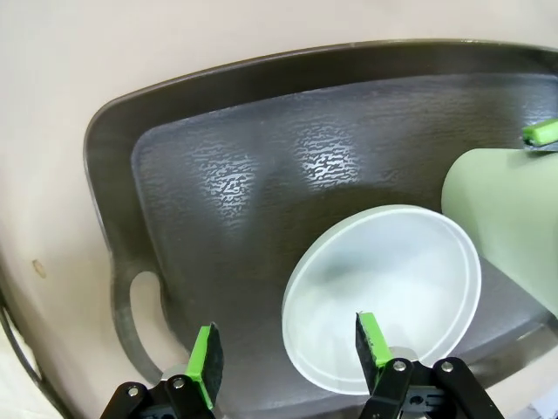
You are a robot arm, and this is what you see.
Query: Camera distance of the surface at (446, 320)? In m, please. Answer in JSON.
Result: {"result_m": 0.167}
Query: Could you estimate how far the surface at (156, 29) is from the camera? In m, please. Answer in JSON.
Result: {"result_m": 0.161}
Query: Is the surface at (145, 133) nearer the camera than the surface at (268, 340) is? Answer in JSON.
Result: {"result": true}
